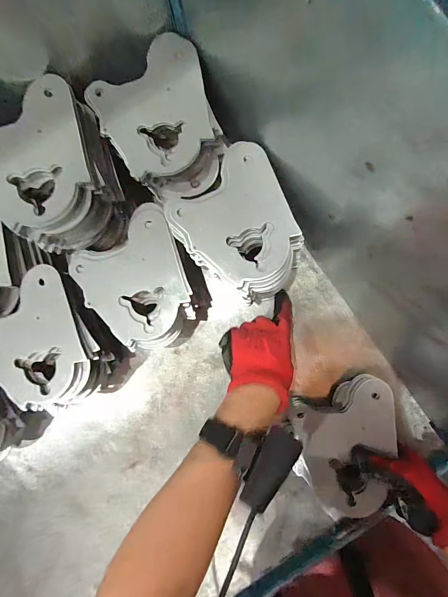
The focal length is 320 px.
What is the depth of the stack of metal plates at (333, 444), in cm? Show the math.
Opposite edges: (356, 374), (356, 518)
Actual size ≈ 18.4 cm
Apparent size = 518 − 374 = 144 px
Distance = focal length × actual size / apparent size = 320 × 18.4 / 144 = 40.9 cm
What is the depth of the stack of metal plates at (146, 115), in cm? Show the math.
Opposite edges: (104, 81), (186, 198)
Actual size ≈ 17.0 cm
Apparent size = √((186 − 104)² + (198 − 81)²) = 143 px
Distance = focal length × actual size / apparent size = 320 × 17.0 / 143 = 38.0 cm
